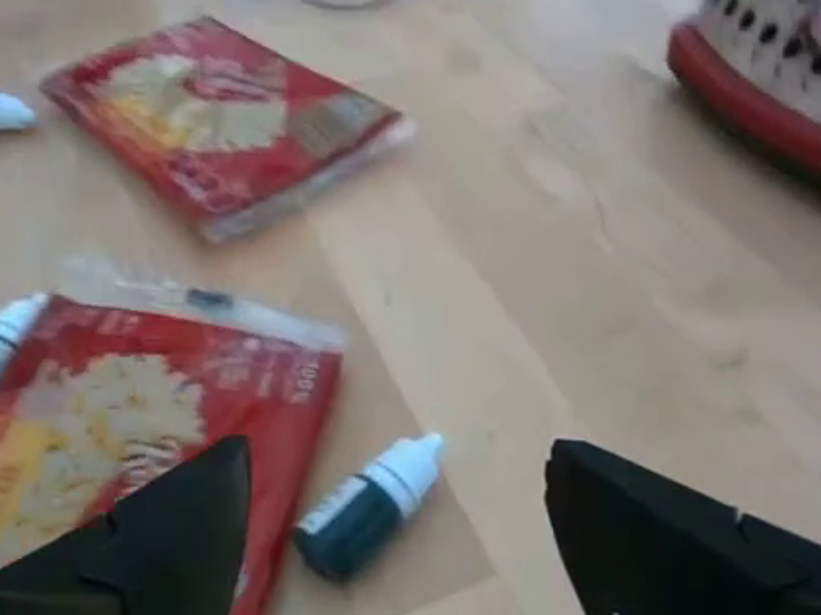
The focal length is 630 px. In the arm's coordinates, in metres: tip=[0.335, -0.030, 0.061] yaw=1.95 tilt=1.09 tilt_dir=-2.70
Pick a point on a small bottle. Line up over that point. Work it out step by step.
Small bottle: pixel (346, 530)
Going straight down, the gripper lands at: (406, 599)
Gap right in the image ≈ -0.013 m
Gap up in the image ≈ 0.013 m
Image right, in the arm's axes = (cos(yaw), sin(yaw)) = (cos(1.95), sin(1.95)) = (-0.370, 0.929)
Image up, in the arm's axes = (-sin(yaw), cos(yaw)) = (-0.929, -0.370)
Move = gap right × image right + gap up × image up = -0.013 × (-0.370, 0.929) + 0.013 × (-0.929, -0.370) = (-0.007, -0.017) m
New position = tip + move = (0.335, -0.030) + (-0.007, -0.017) = (0.328, -0.047) m
Length of the move = √((-0.007)² + (-0.017)²) = 0.018 m
Lined up before moving (within 0.02 m)? 0.018 < 0.02, so yes
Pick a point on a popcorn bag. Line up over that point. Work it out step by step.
Popcorn bag: pixel (239, 129)
Going straight down, the gripper lands at: (406, 599)
Gap right in the image ≈ -0.055 m
Gap up in the image ≈ 0.193 m
Image right, in the arm's axes = (cos(yaw), sin(yaw)) = (cos(1.95), sin(1.95)) = (-0.370, 0.929)
Image up, in the arm's axes = (-sin(yaw), cos(yaw)) = (-0.929, -0.370)
Move = gap right × image right + gap up × image up = -0.055 × (-0.370, 0.929) + 0.193 × (-0.929, -0.370) = (-0.159, -0.123) m
New position = tip + move = (0.335, -0.030) + (-0.159, -0.123) = (0.176, -0.153) m
Length of the move = √((-0.159)² + (-0.123)²) = 0.201 m
Lined up before moving (within 0.02 m)? 0.201 ≥ 0.02, so no
